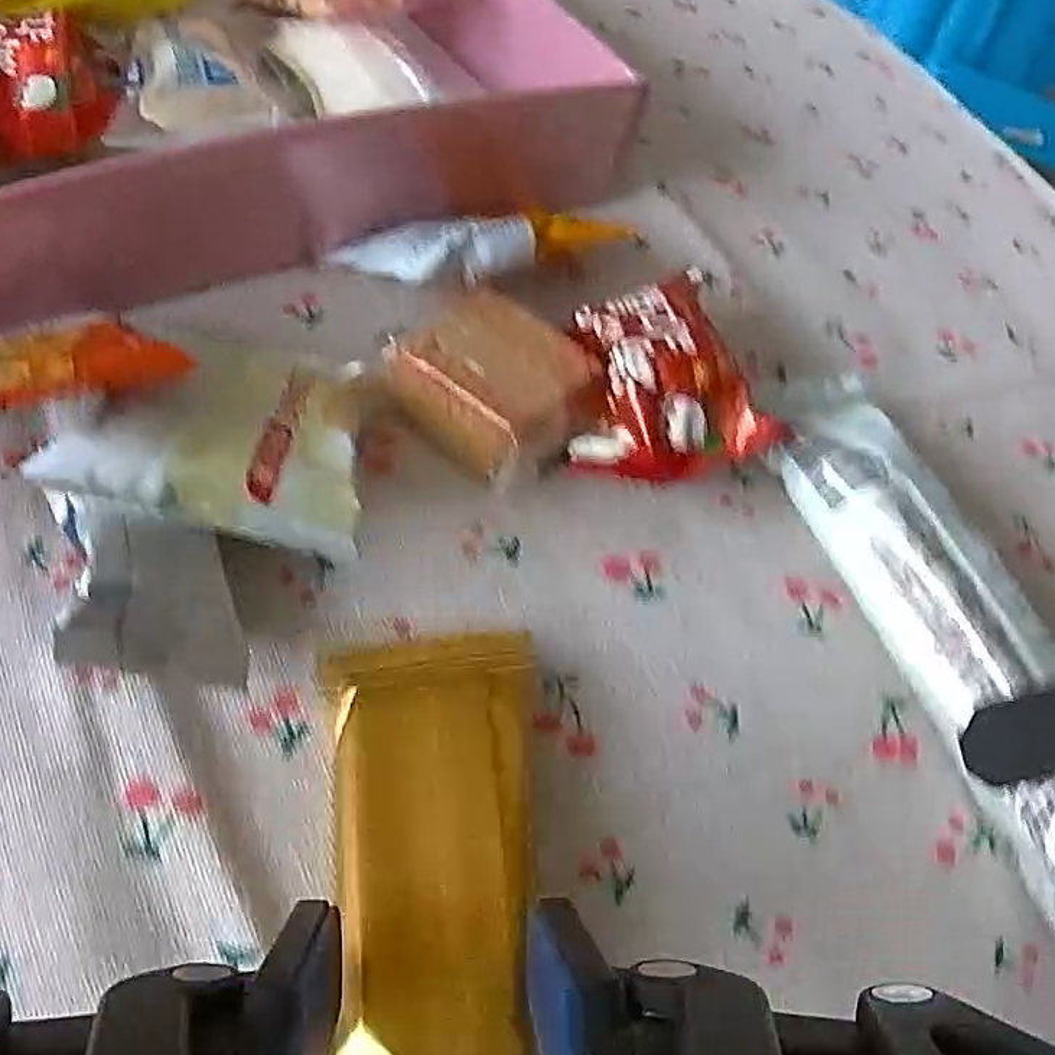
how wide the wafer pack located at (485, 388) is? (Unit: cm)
about 4.2cm

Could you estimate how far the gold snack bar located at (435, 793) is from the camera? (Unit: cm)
about 17.0cm

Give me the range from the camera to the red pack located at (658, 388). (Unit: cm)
about 22.6cm

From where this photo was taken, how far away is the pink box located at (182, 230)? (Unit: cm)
about 23.6cm

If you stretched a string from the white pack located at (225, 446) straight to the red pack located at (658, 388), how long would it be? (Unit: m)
about 0.095m

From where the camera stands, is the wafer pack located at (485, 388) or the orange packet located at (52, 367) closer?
the orange packet

